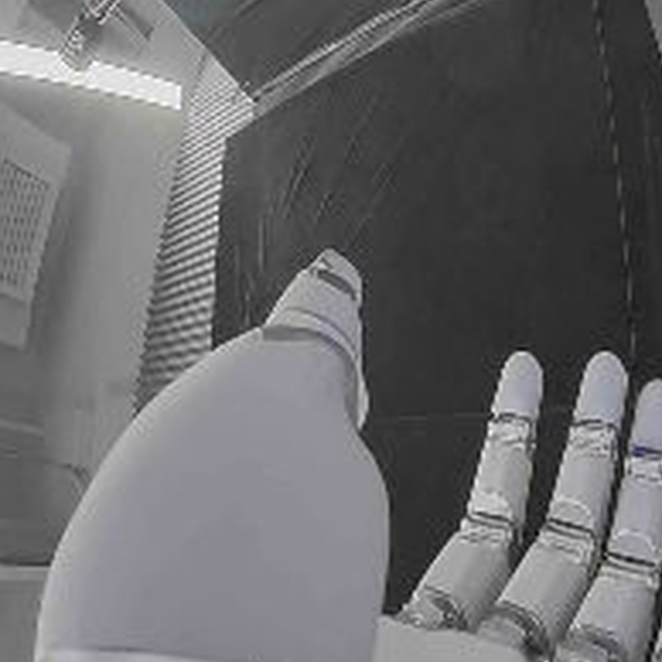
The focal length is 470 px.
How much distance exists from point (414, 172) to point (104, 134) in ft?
6.049

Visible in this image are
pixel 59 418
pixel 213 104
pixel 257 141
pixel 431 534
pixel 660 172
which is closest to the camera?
pixel 660 172

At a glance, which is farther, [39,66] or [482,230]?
[39,66]

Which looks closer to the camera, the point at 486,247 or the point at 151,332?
the point at 486,247

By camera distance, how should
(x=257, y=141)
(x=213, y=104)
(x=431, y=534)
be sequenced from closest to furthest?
1. (x=431, y=534)
2. (x=257, y=141)
3. (x=213, y=104)

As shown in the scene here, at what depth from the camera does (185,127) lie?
5.935ft

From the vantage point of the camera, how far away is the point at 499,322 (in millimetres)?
779

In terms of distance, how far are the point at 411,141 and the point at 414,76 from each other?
14.7 centimetres

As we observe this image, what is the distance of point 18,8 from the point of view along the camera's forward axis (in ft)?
5.743

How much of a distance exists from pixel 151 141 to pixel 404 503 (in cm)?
203.6

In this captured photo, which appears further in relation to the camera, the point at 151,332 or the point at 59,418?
the point at 59,418

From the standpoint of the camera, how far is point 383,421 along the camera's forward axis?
91.2 centimetres

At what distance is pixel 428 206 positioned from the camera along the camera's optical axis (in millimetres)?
935

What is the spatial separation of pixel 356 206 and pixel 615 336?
24.88 inches

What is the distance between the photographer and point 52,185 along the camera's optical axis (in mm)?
1964

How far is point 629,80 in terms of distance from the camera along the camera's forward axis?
0.663m

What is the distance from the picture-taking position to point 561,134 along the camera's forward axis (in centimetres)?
74.8

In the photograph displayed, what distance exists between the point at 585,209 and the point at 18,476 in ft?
7.439

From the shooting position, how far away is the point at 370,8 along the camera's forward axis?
1236 mm

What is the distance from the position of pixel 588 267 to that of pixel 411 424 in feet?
1.302

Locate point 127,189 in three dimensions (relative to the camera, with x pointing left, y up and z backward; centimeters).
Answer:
(102.5, 57.3, -220.8)

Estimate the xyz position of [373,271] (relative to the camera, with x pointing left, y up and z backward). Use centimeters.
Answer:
(-9.0, 10.4, -99.9)

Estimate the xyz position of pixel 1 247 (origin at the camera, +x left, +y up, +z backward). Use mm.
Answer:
(1441, 303, -1766)
